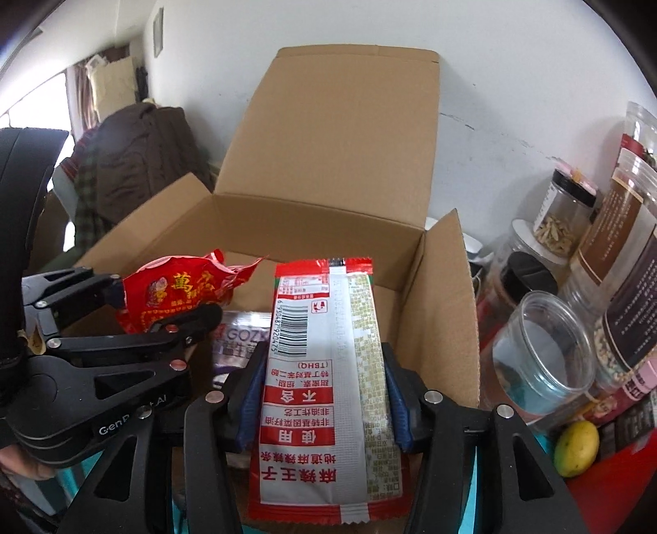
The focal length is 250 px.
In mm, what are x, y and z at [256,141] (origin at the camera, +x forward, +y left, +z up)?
(247, 75, 156)

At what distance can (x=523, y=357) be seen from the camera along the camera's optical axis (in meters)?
0.108

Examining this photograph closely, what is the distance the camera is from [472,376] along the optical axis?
80mm

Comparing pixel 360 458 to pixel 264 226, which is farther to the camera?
pixel 264 226

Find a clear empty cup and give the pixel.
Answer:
(542, 353)

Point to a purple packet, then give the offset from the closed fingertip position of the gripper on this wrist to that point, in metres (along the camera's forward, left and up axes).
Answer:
(238, 341), offset (0.048, 0.065, -0.008)

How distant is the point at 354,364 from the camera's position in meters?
0.098

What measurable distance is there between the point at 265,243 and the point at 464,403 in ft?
0.846

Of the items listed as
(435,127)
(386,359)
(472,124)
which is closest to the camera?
(386,359)

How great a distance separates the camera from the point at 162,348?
0.301 ft

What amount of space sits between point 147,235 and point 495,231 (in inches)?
15.64

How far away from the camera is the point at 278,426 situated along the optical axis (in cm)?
8.1

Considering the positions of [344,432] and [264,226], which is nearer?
[344,432]

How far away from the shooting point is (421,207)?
21.0 cm

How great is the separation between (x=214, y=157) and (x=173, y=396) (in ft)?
3.278

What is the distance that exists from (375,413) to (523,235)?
240mm

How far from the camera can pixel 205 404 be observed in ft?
0.227

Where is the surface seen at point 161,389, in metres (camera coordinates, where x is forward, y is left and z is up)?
(0.071, 0.058, -0.039)

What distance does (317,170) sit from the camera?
23.2cm

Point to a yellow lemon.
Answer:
(575, 447)

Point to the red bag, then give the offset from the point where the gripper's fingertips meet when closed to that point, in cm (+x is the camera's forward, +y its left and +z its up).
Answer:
(176, 287), offset (-1.1, 7.9, 3.3)
